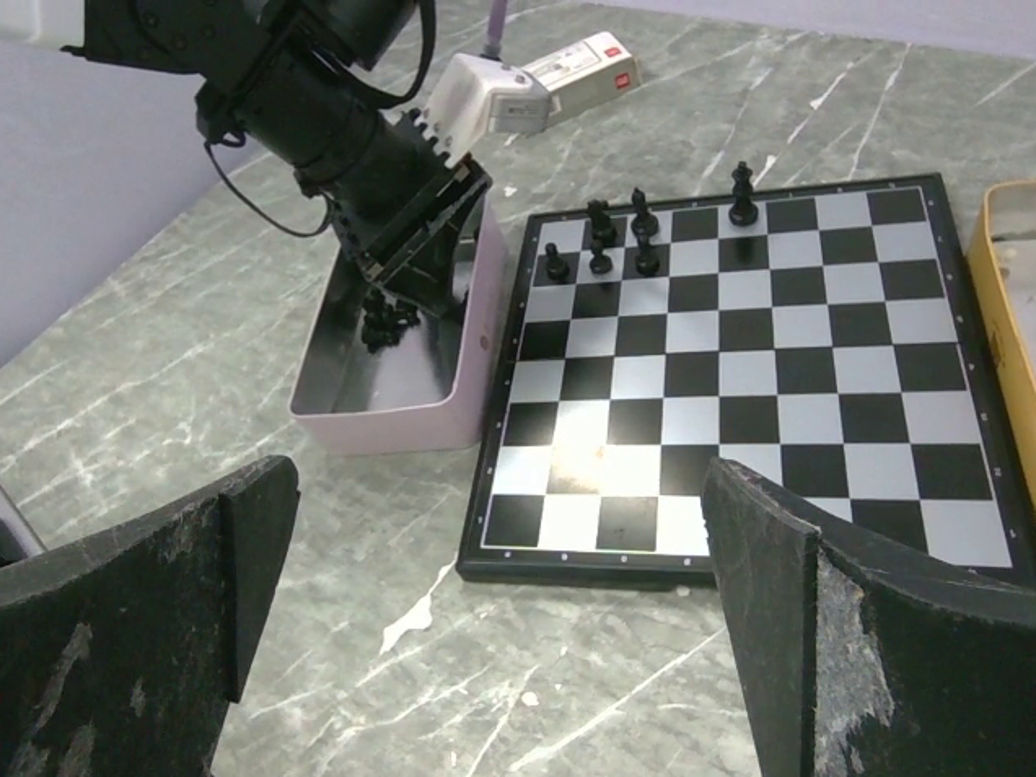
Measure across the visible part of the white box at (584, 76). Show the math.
True span ≈ 5.7 cm
Edges: (571, 46), (596, 104)
Span in pixels = √((596 − 571)² + (104 − 46)²) = 63 px
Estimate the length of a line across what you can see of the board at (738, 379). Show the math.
True span ≈ 27.9 cm
Edges: (496, 377), (995, 383)
Span in pixels = √((995 − 496)² + (383 − 377)²) = 499 px
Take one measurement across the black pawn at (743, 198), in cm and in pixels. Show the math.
True span ≈ 4.3 cm
Edges: (743, 162), (743, 225)
Span in pixels = 225 − 162 = 63 px
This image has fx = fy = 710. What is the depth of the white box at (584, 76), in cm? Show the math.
Depth = focal length × true span / span in pixels = 710 × 5.7 / 63 = 64.2 cm
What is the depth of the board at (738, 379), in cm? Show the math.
Depth = focal length × true span / span in pixels = 710 × 27.9 / 499 = 39.7 cm
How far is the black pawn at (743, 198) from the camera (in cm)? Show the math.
Depth = focal length × true span / span in pixels = 710 × 4.3 / 63 = 48.5 cm
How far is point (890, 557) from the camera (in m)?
0.089
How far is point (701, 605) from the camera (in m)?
0.357
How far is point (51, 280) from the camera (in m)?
0.671
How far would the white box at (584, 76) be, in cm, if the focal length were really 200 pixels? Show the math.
Depth = focal length × true span / span in pixels = 200 × 5.7 / 63 = 18.1 cm
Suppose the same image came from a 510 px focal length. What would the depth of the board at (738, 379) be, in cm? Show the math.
Depth = focal length × true span / span in pixels = 510 × 27.9 / 499 = 28.5 cm
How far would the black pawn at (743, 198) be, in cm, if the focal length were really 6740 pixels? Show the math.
Depth = focal length × true span / span in pixels = 6740 × 4.3 / 63 = 460.0 cm
